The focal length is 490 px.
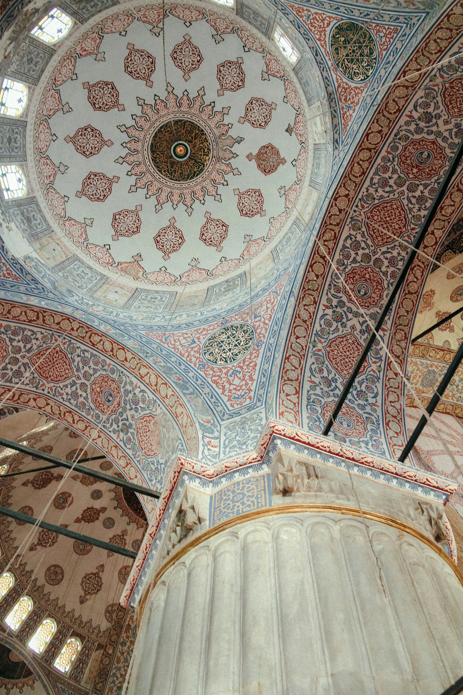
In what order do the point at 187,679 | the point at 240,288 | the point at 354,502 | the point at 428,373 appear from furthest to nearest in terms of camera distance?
1. the point at 428,373
2. the point at 240,288
3. the point at 354,502
4. the point at 187,679

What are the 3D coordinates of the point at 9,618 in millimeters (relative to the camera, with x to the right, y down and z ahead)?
(-3965, 4852, 8734)

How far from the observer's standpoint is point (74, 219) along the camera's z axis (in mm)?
7484

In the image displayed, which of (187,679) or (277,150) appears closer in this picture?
(187,679)

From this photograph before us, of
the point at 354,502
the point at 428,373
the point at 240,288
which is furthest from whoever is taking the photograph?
the point at 428,373

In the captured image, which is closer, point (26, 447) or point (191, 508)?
point (191, 508)

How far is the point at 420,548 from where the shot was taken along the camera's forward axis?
4.02 metres

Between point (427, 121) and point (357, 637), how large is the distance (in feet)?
16.2

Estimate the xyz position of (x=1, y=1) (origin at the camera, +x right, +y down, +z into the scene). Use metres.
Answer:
(-2.30, -3.45, 4.88)

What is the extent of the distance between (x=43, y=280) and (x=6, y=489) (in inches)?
231

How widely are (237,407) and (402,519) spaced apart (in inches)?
90.4

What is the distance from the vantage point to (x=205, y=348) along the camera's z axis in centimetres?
654

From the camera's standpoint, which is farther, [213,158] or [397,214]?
[213,158]

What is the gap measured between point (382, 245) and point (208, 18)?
406 centimetres

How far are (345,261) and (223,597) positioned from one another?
3.99 meters

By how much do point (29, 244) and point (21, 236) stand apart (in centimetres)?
15

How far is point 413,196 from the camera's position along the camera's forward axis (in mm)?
5660

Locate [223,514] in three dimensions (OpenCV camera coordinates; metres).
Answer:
(-0.07, 1.48, 4.33)

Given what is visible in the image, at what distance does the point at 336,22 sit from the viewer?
17.0ft

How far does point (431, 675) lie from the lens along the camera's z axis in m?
2.94

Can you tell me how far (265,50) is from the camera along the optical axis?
6691 mm

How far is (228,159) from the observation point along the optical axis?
7742mm

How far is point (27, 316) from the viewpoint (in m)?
6.39
